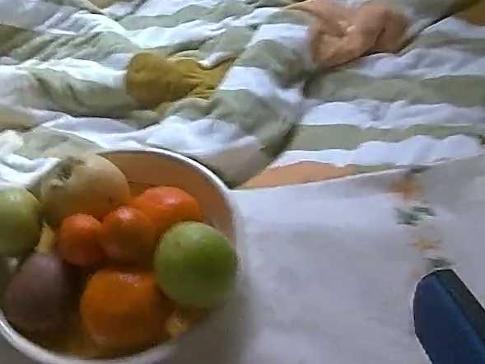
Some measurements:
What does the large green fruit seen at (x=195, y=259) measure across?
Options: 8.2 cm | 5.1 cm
5.1 cm

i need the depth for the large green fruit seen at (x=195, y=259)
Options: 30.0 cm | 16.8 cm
30.0 cm

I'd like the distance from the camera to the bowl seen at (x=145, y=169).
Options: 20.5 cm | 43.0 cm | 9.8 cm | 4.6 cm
43.0 cm

